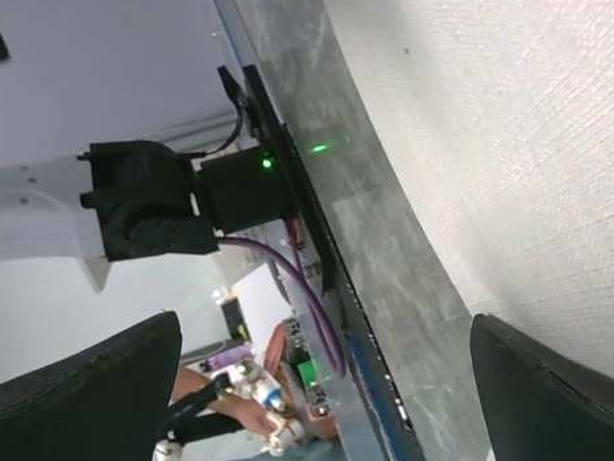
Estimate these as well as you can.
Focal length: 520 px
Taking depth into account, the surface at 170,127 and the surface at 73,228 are 42.1 cm apart.
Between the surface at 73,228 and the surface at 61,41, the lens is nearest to the surface at 73,228.
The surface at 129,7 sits 59.5 cm from the camera.
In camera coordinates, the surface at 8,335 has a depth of 266.4 cm.
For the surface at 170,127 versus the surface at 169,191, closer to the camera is the surface at 169,191.
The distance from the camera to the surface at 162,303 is 273.3 cm.
